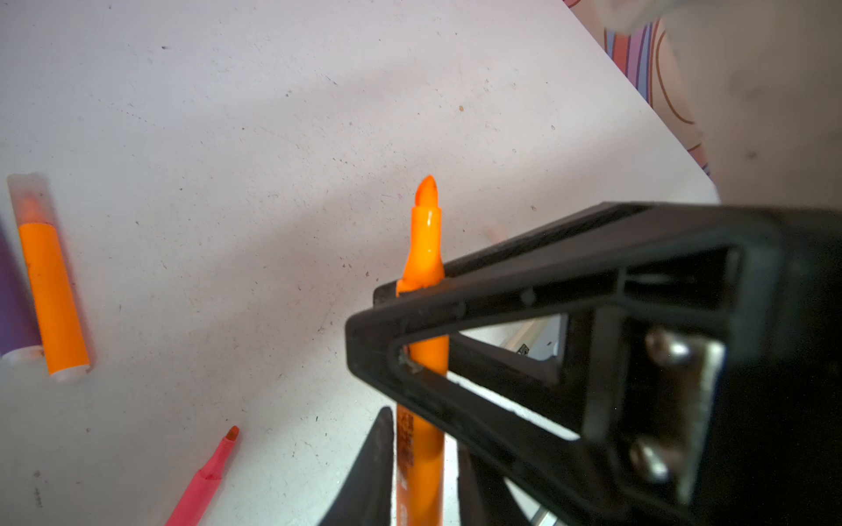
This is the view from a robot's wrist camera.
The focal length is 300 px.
Based on the image, should the gripper go left or right to retreat from the pink pen at column 197, row 497?
=> right
Moving the orange pen at column 419, row 435 so it sits at the pink pen at column 197, row 497: farther from the camera, or closer to the camera?
=> farther
So in this shot, is the pink pen at column 197, row 497 right or left of the orange pen at column 419, row 435?
=> left
To increase the distance from the pink pen at column 197, row 497, which vertical direction in the image should the gripper take?
=> up
